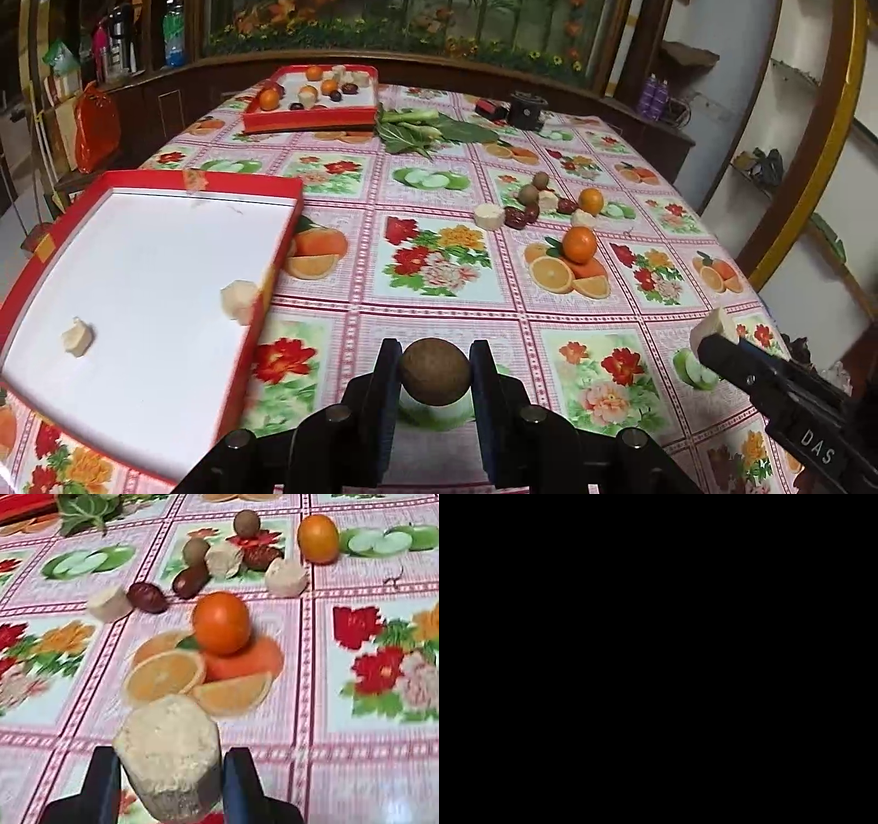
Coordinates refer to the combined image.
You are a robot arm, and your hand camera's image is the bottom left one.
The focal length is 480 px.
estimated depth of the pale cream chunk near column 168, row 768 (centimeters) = 11
